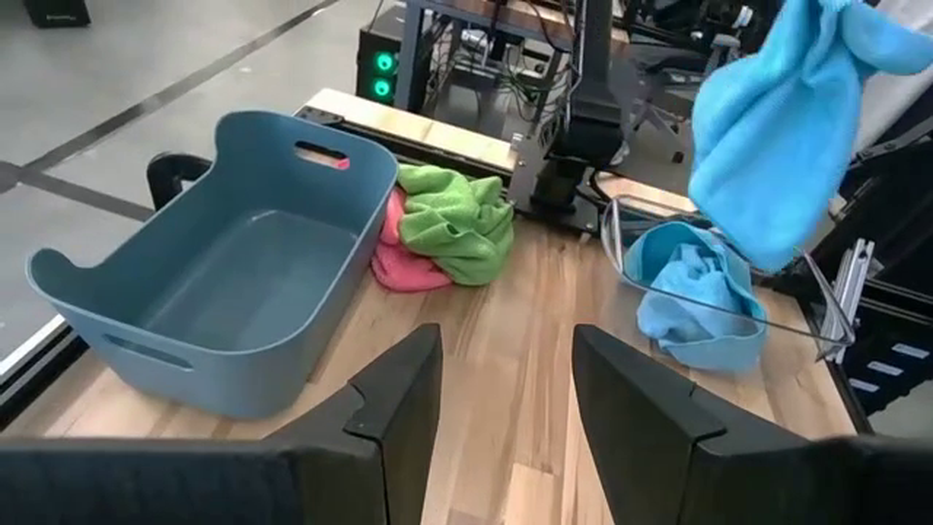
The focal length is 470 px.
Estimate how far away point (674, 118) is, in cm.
326.4
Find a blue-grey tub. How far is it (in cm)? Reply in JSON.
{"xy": [219, 277], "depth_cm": 46.2}
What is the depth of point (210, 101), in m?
2.33
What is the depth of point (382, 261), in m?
0.51
